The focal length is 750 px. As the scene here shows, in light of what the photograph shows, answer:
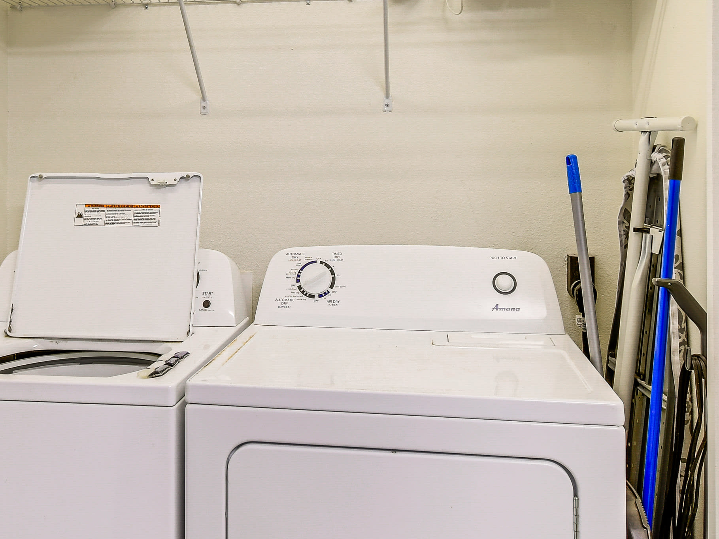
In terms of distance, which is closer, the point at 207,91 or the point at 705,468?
the point at 705,468

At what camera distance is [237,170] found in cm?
223

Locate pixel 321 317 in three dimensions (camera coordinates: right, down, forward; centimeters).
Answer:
(-11, 12, 197)

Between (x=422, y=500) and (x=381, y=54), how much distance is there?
133 centimetres

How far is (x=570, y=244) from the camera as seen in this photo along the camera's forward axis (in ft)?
7.30

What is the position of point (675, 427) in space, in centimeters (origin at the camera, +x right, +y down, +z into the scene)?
(62, 31, 164)

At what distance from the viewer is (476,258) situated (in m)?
2.01

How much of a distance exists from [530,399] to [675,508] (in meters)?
0.52

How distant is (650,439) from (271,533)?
0.80 metres

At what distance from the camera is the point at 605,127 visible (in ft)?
7.23

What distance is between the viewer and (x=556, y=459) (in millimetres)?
1323

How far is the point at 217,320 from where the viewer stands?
1925 mm

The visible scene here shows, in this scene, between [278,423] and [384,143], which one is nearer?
[278,423]

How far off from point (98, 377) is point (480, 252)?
3.31 ft

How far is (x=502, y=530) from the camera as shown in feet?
4.36

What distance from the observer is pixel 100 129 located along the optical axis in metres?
2.21

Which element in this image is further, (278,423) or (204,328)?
(204,328)

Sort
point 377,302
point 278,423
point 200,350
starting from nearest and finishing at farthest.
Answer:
1. point 278,423
2. point 200,350
3. point 377,302

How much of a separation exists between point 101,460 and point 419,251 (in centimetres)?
101

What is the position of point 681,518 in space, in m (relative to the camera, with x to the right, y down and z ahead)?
(0.62, 0.48, 1.61)

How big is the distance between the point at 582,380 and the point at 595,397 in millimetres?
123

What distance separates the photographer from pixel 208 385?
1.35 meters

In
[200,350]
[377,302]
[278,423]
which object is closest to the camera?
[278,423]
